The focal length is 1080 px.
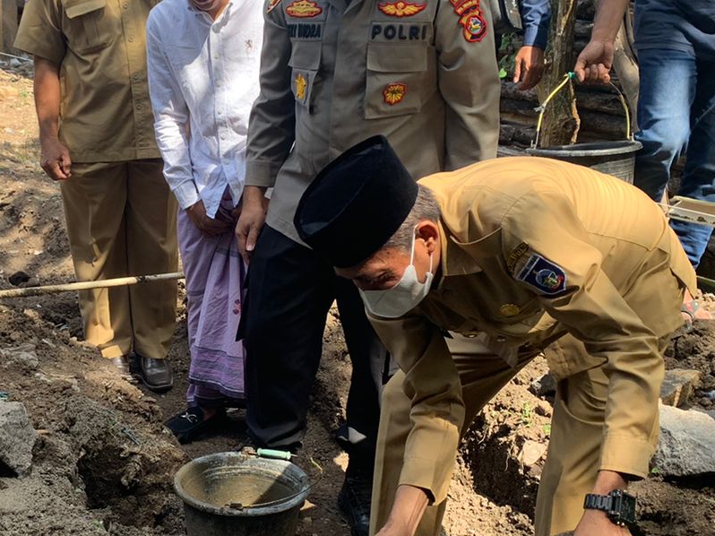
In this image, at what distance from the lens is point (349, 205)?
2425 millimetres

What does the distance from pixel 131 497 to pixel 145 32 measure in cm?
201

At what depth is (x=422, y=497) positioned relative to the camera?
282 centimetres

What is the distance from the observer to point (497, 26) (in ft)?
16.8

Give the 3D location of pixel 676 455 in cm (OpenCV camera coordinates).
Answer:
(107, 64, 382)

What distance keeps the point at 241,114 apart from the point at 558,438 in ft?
6.17

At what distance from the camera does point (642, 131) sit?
4652mm

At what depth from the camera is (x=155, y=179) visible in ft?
16.1

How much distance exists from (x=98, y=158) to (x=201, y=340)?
0.96 meters

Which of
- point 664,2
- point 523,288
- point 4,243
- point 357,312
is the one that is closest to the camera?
point 523,288

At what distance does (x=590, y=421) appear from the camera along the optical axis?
3.22 meters

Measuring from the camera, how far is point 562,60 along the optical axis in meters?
5.53

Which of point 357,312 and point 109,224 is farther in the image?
point 109,224

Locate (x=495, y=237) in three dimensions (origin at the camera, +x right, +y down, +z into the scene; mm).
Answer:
(323, -72, 2637)

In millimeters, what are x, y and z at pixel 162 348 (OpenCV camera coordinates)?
(-917, 377, 5026)

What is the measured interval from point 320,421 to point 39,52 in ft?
6.79

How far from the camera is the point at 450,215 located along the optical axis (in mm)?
2711

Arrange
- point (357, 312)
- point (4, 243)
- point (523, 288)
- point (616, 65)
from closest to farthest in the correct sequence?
point (523, 288), point (357, 312), point (616, 65), point (4, 243)

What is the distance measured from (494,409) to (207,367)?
1.20 meters

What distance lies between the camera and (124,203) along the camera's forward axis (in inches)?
195

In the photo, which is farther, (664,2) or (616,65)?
(616,65)

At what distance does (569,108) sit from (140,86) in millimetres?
2114

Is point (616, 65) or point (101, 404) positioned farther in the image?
point (616, 65)
